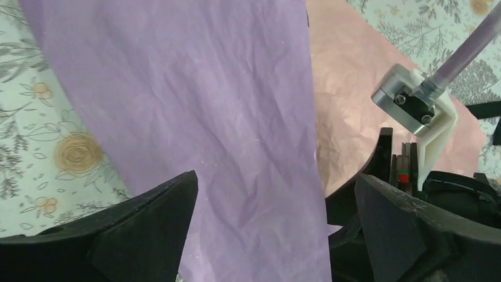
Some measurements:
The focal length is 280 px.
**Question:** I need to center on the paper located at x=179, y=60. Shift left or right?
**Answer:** left

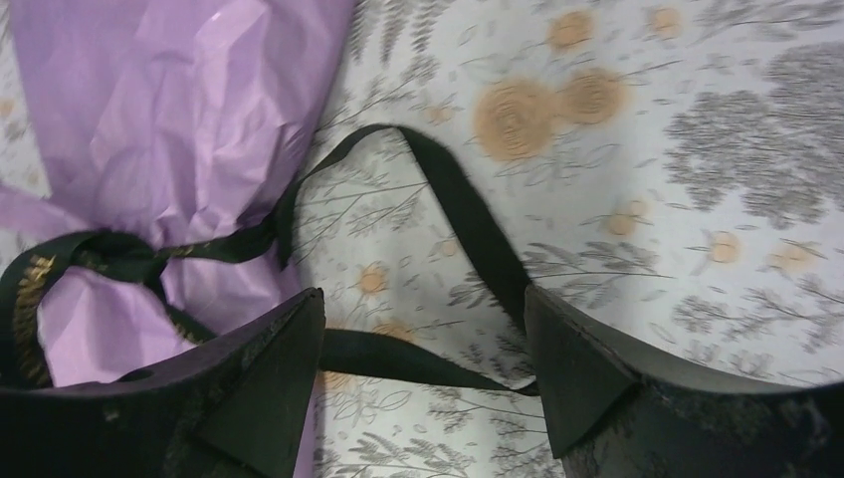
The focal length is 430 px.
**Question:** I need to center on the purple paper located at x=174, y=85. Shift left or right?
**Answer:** left

